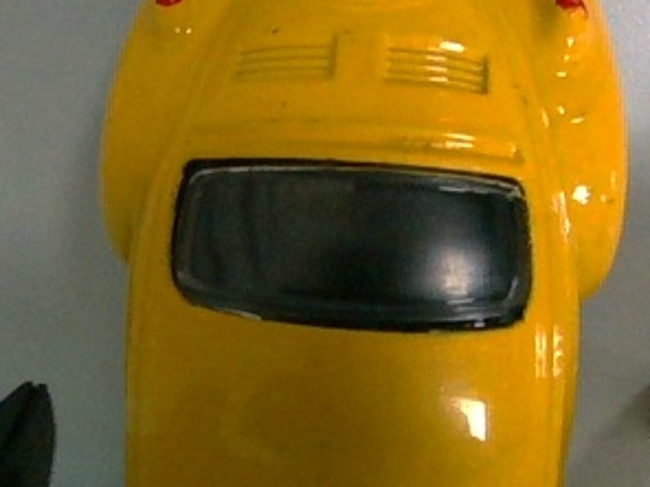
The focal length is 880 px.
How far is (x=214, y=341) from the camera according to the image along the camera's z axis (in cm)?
7.2

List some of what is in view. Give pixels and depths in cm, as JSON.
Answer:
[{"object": "toy", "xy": [354, 106], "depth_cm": 7.0}]

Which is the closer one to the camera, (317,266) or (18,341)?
(317,266)

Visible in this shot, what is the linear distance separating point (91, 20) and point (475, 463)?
2.39 inches

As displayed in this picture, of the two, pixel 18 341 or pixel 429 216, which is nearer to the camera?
pixel 429 216

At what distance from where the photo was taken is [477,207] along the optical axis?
0.070 meters

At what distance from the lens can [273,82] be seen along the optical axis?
2.81 inches

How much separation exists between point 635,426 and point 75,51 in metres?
0.077

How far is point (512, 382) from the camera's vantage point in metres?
0.074

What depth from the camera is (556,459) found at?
79mm

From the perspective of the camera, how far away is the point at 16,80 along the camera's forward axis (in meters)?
0.098

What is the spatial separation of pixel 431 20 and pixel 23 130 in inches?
2.08

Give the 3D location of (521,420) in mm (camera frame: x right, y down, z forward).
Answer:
(16, 15, 75)

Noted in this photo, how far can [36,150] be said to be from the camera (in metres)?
0.101

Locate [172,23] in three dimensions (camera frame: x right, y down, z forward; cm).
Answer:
(-1.4, -2.0, 7.7)

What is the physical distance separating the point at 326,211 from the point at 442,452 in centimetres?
2.2

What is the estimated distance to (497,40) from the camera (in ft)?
0.244
